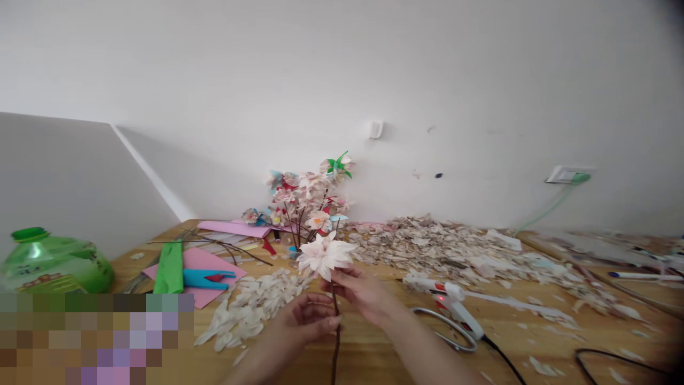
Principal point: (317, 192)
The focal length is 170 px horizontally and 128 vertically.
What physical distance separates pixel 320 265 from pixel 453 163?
0.583m

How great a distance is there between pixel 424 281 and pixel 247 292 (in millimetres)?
351

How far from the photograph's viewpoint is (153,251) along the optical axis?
0.456m

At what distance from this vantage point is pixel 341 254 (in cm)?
24.0

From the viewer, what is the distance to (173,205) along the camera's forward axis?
2.068ft

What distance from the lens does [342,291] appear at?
27.4 cm

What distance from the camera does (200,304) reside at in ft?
1.051

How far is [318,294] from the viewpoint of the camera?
251 millimetres

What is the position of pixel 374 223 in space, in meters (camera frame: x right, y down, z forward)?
(0.214, 0.156, 0.633)

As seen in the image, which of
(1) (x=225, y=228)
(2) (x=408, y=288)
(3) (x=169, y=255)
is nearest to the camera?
(2) (x=408, y=288)

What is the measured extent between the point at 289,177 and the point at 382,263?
0.410m

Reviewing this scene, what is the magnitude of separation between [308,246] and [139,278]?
0.420m

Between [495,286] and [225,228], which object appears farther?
[225,228]

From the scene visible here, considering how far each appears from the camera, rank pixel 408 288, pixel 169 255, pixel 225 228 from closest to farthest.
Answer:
pixel 408 288 → pixel 169 255 → pixel 225 228

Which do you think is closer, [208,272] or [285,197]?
[208,272]

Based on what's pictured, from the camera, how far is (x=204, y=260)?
0.430 m

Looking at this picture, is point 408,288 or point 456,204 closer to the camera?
point 408,288

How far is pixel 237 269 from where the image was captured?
1.331 ft

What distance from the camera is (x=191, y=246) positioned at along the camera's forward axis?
48.2 centimetres

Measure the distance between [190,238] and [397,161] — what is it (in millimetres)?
714

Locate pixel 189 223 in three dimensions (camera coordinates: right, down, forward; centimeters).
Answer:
(-47.3, 15.0, 62.6)

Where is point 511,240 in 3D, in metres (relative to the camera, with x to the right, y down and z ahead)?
(0.645, 0.214, 0.564)

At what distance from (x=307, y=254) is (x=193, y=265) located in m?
0.342
